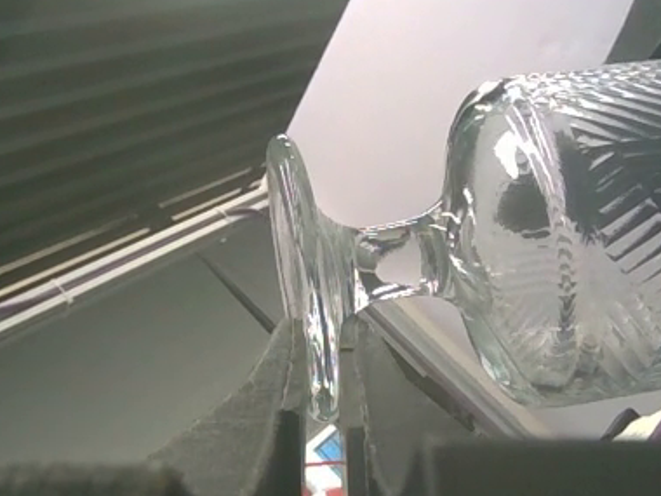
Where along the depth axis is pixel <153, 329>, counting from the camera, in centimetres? 297.1cm
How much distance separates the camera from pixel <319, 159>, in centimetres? 96.4cm
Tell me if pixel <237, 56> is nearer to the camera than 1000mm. nope
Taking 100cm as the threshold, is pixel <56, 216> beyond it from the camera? yep
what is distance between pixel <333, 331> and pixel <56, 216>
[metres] 2.571m
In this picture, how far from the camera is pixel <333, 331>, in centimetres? 13.2cm
